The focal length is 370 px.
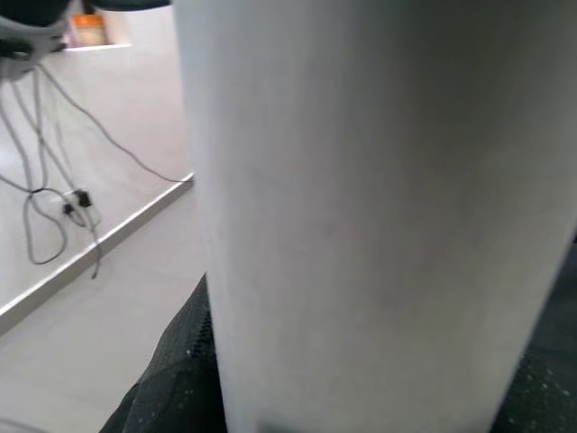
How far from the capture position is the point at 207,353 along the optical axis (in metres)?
0.065

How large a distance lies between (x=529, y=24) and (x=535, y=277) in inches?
1.33

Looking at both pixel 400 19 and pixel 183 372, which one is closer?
pixel 400 19

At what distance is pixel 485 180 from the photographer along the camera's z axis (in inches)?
1.76

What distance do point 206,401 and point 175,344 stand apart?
11 mm

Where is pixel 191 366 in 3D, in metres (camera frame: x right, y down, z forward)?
(-0.017, 0.027, 0.063)

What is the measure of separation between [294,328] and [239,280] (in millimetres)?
11

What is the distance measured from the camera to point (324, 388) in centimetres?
5.9

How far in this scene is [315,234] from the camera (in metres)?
0.050

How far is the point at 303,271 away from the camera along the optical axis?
52 millimetres

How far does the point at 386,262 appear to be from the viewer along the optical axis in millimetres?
50

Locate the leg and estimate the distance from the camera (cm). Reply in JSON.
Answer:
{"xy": [370, 207], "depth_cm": 4.7}

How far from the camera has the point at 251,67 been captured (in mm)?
45

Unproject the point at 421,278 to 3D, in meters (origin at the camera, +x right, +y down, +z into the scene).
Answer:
(0.018, 0.009, 0.050)

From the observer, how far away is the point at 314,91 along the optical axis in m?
0.043
